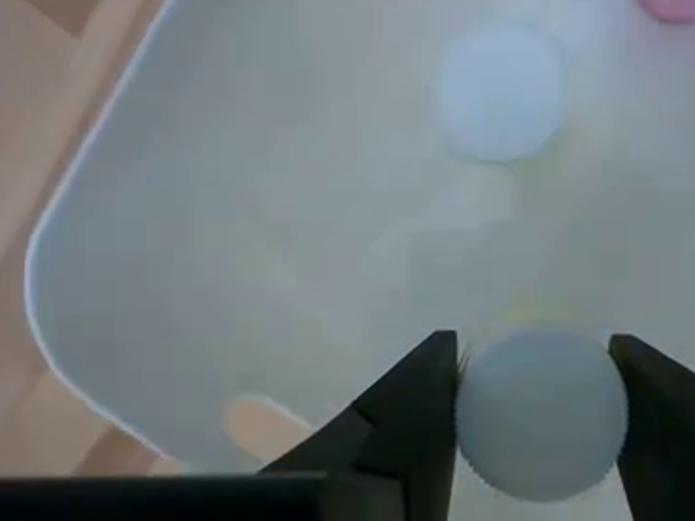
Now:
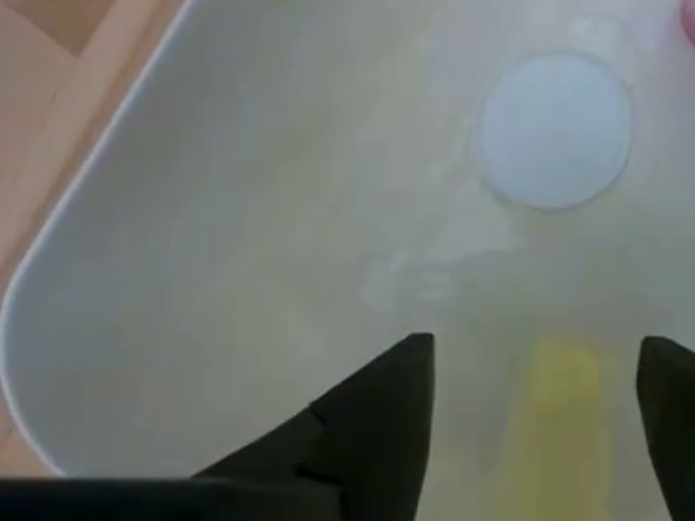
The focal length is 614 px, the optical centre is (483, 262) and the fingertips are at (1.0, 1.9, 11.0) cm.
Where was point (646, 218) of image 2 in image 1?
[604, 171]
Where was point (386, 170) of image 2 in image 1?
[365, 139]
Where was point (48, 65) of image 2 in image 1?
[48, 48]
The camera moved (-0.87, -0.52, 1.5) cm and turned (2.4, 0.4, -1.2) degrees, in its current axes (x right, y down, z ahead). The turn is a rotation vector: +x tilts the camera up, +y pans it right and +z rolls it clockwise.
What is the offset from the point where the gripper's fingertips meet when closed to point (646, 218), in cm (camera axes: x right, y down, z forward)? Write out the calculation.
Match in image 1: (604, 171)
Lens distortion: small
Without the rotation = (604, 171) rotated by (-2.4, -0.4, 1.2) degrees = (601, 200)
Disparity in x = 601 - 646 = -45 px
Pixels from centre = 601 - 483 = 118 px
Depth = (focal length · move right - pixels from centre · move ahead) / disparity = (614 · (-0.87) - 118 · 1.5) / (-45) = (-534.18 - 177) / (-45) = -711.18 / (-45) = 15.8 cm
Right of the camera = (x - centre x) · depth / focal length = (646 - 483) · 15.8 / 614 = 4.2 cm
Down from the camera = (y - centre y) · depth / focal length = (218 - 262) · 15.8 / 614 = -1.1 cm
From the fingertips = (right, down, depth) - fingertips = (4.2, -1.1, 15.8) - (1.0, 1.9, 11.0) = (3.2, -3.0, 4.8) cm
Would the fingertips close on that exact spot? no
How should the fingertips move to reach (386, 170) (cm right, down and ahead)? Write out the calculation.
Match in image 1: (365, 139)
Lens distortion: small
Without the rotation = (365, 139) rotated by (-2.4, -0.4, 1.2) degrees = (364, 163)
Disparity in x = 364 - 386 = -22 px
Pixels from centre = 364 - 483 = -119 px
Depth = (focal length · move right - pixels from centre · move ahead) / disparity = (614 · (-0.87) - (-119) · 1.5) / (-22) = (-534.18 - (-178.5)) / (-22) = -355.68 / (-22) = 16.2 cm
Right of the camera = (x - centre x) · depth / focal length = (386 - 483) · 16.2 / 614 = -2.6 cm
Down from the camera = (y - centre y) · depth / focal length = (170 - 262) · 16.2 / 614 = -2.4 cm
From the fingertips = (right, down, depth) - fingertips = (-2.6, -2.4, 16.2) - (1.0, 1.9, 11.0) = (-3.6, -4.3, 5.2) cm
Would the fingertips close on that exact spot? no
